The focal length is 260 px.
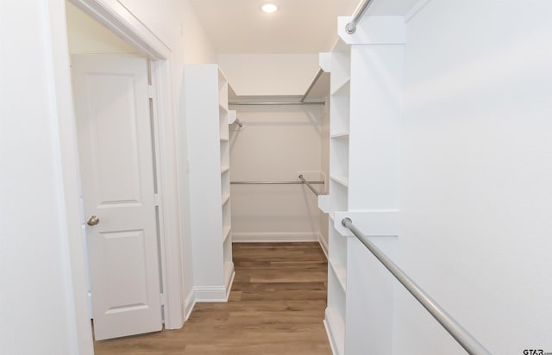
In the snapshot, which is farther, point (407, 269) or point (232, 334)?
point (232, 334)

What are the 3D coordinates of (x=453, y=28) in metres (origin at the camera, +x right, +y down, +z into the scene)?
(0.71, -0.60, 1.04)

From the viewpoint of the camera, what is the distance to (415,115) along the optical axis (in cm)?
133

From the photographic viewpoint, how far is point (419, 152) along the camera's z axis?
1300 mm

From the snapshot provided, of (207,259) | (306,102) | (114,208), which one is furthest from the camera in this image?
(306,102)

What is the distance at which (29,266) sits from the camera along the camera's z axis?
77cm

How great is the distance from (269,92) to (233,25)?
1040 millimetres

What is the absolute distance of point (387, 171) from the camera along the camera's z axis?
1494 millimetres

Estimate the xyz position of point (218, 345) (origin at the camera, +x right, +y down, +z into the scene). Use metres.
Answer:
(-0.42, 1.23, 1.89)

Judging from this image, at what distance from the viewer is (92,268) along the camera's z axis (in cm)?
184

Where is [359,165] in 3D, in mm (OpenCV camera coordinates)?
(478, -67, 1487)

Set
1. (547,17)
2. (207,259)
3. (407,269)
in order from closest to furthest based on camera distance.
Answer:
(547,17) < (407,269) < (207,259)

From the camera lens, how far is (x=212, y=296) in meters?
2.44

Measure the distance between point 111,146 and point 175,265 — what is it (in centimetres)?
100

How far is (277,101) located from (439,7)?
2775 millimetres

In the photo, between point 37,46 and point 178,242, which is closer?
point 37,46

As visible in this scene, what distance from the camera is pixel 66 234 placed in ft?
2.96

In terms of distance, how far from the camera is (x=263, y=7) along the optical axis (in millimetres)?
2412

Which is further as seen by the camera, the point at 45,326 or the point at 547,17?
the point at 45,326

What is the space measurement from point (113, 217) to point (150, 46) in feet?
3.89

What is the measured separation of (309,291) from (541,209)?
7.22 feet

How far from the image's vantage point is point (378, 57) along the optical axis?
1.43 meters

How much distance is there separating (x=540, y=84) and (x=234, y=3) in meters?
2.41
